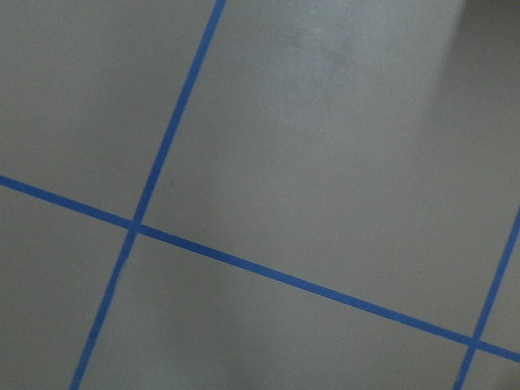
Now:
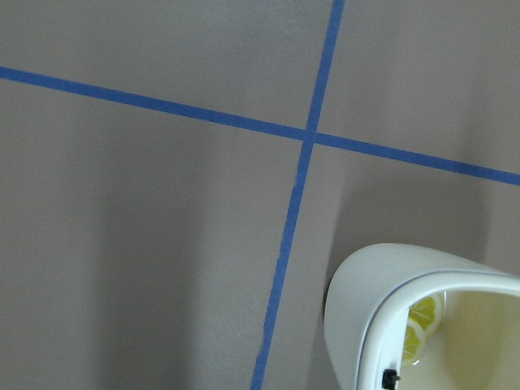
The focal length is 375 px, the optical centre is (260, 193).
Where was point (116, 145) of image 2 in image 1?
[319, 325]
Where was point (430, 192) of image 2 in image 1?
out of view
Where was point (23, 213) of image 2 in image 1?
[237, 371]
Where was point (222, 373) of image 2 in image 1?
out of view
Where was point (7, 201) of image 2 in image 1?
[226, 360]
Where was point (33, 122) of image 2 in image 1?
[257, 299]
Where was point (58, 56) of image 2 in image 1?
[285, 251]
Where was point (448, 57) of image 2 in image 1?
out of view
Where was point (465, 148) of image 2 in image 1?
out of view
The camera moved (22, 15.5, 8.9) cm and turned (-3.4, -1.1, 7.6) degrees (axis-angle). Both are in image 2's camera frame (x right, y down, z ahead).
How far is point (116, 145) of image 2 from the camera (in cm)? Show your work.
In image 1: (319, 325)
Lens distortion: small
Without the rotation = (319, 325) rotated by (3.4, 1.1, -7.6) degrees = (341, 292)
Parallax in x = 341 - 116 = 225 px
Pixels from centre = 341 - 260 = 81 px
Depth = (focal length · move right - pixels from centre · move ahead) / parallax = (375 · 22 - 81 · 8.9) / 225 = (8250 - 720.9) / 225 = 7529.1 / 225 = 33.5 cm
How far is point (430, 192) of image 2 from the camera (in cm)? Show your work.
In image 1: out of view, so can't triangulate
Depth ≈ 35.3 cm
